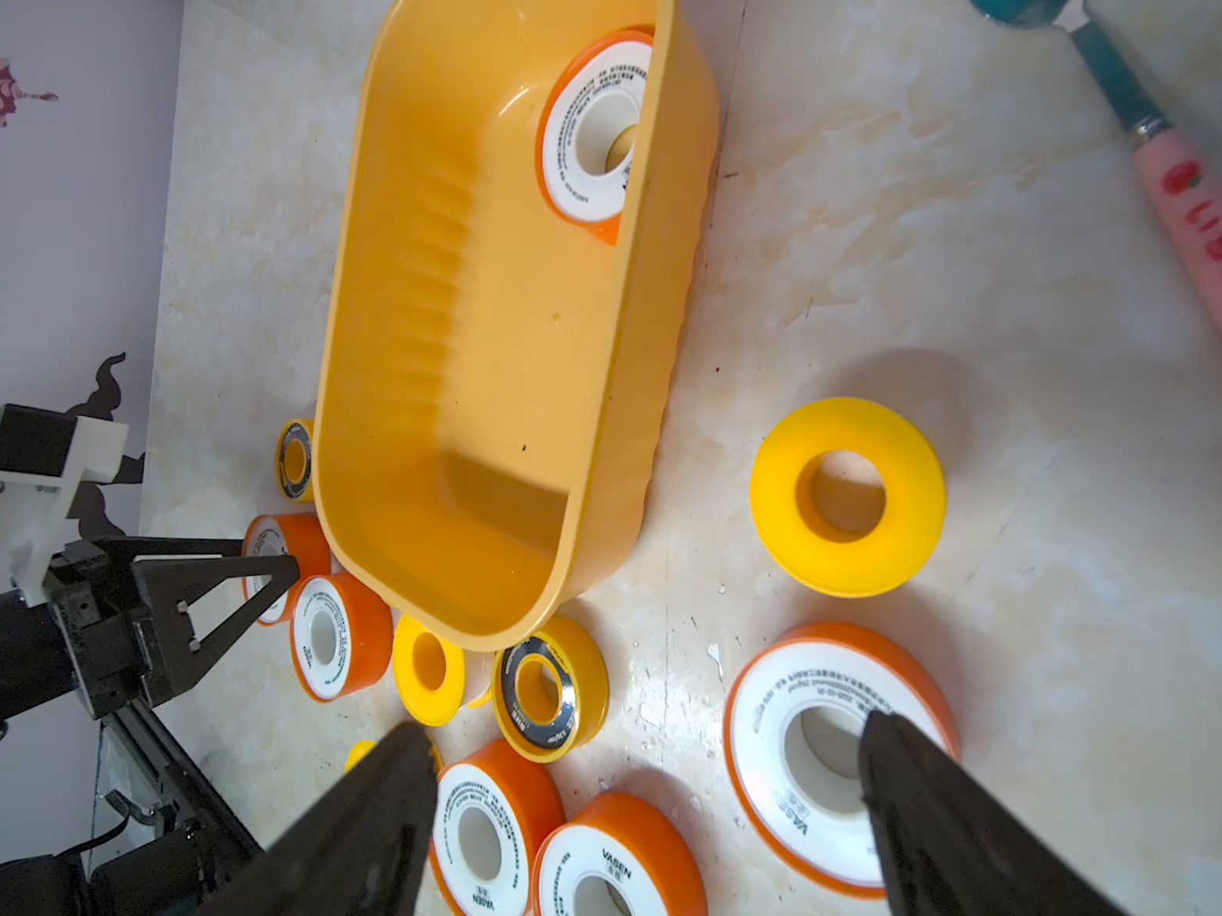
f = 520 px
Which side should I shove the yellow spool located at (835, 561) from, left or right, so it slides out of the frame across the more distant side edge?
right
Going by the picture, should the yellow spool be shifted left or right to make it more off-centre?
right
